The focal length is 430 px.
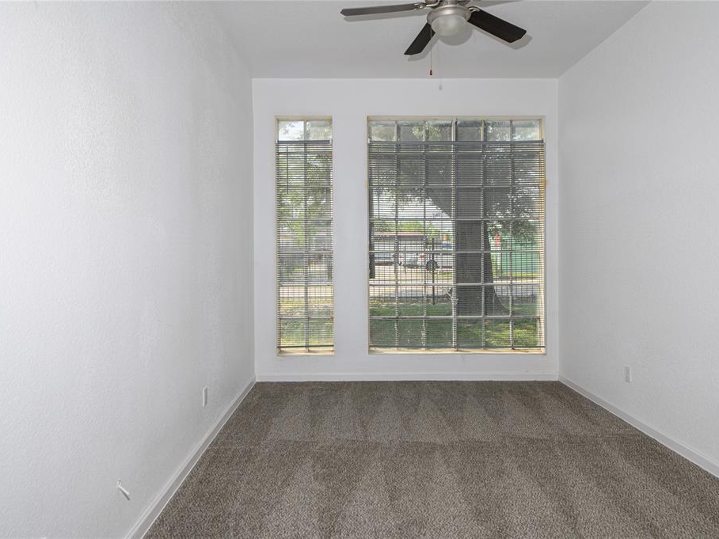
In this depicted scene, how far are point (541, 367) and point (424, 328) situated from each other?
116 centimetres

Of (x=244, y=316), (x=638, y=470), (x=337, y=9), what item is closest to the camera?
(x=638, y=470)

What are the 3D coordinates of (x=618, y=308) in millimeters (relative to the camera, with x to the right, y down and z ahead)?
(1894, 283, 3180)

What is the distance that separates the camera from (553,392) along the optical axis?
3732 mm

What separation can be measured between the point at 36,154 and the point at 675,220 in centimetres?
315

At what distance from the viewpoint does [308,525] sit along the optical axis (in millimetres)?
1899

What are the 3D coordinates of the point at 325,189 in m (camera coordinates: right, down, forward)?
(-0.33, -0.77, 4.10)

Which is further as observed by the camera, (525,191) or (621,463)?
(525,191)

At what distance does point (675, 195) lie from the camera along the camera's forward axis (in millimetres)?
2615

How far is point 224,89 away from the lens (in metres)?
3.13

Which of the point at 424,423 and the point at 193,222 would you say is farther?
the point at 424,423

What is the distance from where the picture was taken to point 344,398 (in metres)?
3.59

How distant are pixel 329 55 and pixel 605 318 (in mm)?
3033

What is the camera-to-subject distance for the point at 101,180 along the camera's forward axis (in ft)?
5.11

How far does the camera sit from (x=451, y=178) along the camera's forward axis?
414cm

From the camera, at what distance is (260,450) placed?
2604 millimetres

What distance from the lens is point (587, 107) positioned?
358 centimetres

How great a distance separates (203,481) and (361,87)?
11.3 feet

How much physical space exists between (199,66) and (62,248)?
174 cm

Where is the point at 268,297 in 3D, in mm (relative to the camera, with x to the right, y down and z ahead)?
(-862, 263, 4060)

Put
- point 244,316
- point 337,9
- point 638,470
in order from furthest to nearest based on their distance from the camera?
point 244,316
point 337,9
point 638,470

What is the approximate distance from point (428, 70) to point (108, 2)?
2828mm

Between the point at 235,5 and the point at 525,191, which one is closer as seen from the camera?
the point at 235,5
